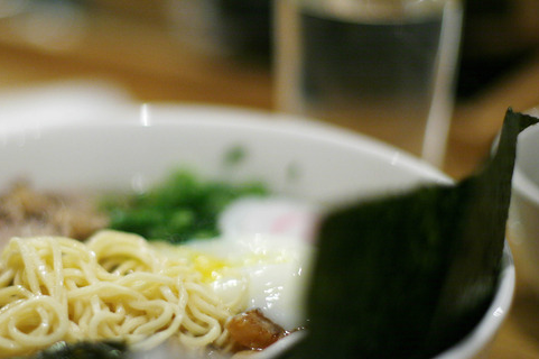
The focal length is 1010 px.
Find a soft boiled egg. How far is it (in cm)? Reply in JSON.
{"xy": [260, 257], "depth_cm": 34.5}
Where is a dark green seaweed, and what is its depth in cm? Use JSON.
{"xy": [398, 281], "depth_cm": 25.7}
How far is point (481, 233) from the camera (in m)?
0.27
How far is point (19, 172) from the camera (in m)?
0.38
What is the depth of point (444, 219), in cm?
26.5
